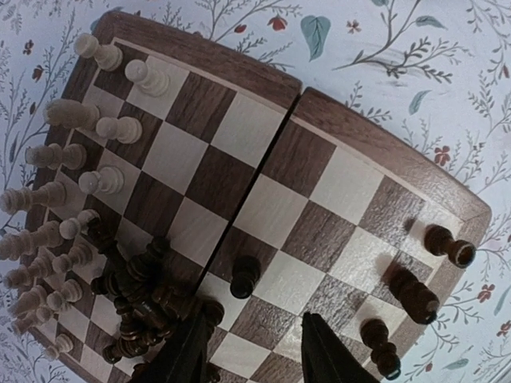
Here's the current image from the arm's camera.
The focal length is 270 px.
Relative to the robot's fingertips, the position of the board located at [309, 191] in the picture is higher.
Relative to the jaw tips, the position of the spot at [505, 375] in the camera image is lower.
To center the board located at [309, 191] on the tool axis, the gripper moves 2.8cm to the right and 2.7cm up.
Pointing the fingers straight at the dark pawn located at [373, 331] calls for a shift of 6.9cm to the right and 4.4cm down.
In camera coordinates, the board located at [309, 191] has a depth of 13.5cm.
